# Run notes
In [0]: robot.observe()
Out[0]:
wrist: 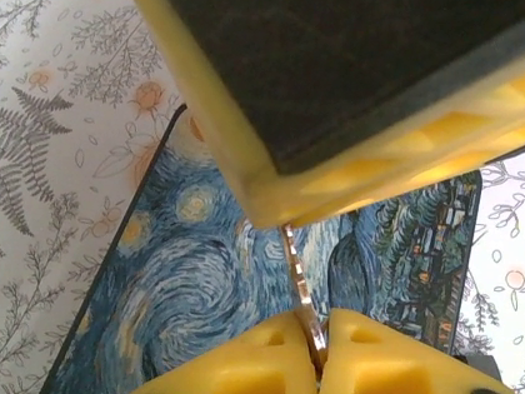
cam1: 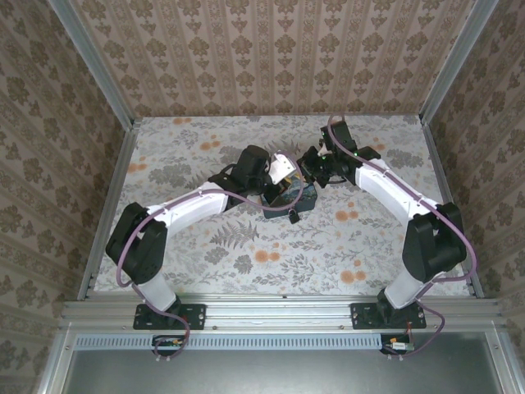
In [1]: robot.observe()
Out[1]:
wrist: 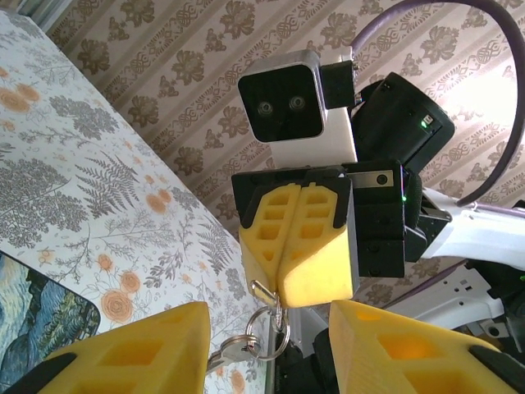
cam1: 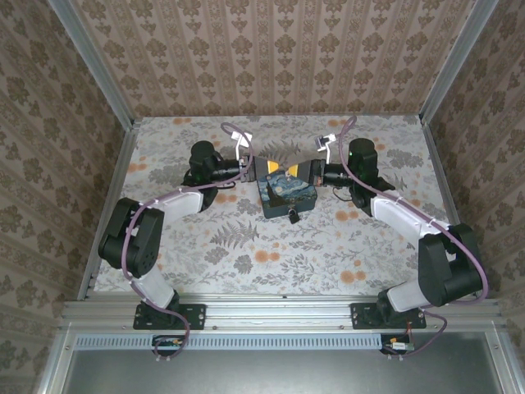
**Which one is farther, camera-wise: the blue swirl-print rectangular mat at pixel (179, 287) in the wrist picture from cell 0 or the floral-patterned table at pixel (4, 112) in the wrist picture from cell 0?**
floral-patterned table

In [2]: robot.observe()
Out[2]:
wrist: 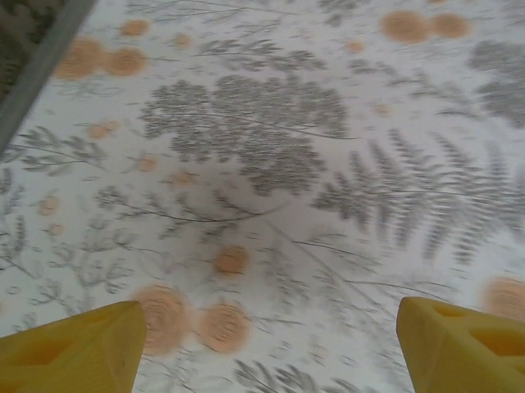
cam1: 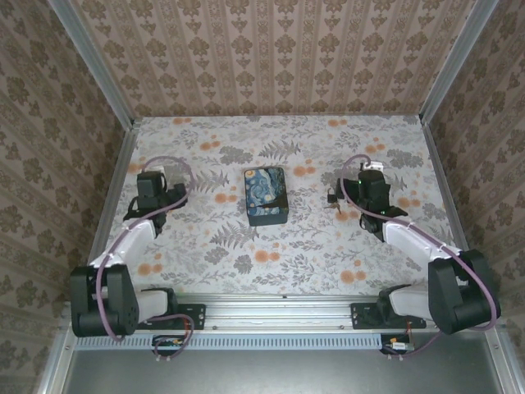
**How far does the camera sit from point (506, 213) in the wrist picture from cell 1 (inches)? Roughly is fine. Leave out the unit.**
14

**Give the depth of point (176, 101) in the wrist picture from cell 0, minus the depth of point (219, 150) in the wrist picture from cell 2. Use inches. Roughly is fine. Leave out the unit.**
3

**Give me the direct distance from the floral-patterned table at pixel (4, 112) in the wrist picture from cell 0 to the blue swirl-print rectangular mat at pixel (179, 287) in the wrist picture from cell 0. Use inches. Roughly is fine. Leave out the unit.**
9

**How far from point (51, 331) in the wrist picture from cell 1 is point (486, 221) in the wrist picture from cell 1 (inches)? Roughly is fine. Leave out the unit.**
16

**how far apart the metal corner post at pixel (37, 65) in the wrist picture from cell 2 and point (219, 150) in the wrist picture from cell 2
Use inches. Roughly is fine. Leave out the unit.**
7

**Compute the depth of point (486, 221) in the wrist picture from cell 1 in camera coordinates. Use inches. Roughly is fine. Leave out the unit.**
13

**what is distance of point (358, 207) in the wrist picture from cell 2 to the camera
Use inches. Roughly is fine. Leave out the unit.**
8

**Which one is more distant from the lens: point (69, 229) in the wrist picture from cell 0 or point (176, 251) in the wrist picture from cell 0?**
point (69, 229) in the wrist picture from cell 0

